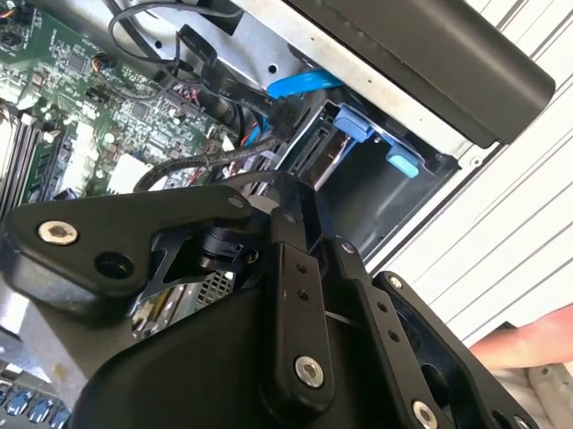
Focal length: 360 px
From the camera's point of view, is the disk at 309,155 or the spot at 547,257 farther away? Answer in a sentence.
Between the spot at 547,257 and the disk at 309,155, the object deeper in the scene is the spot at 547,257.
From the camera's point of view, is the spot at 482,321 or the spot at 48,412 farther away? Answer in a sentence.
Between the spot at 48,412 and the spot at 482,321, the object deeper in the scene is the spot at 482,321.
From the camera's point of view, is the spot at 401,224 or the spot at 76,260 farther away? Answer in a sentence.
Between the spot at 76,260 and the spot at 401,224, the object deeper in the scene is the spot at 401,224.
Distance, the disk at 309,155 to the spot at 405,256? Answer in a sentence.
The 3D distance between the disk at 309,155 and the spot at 405,256 comes to 24 cm.
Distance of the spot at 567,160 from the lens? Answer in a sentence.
Measured from the camera, the spot at 567,160 is 32 cm away.
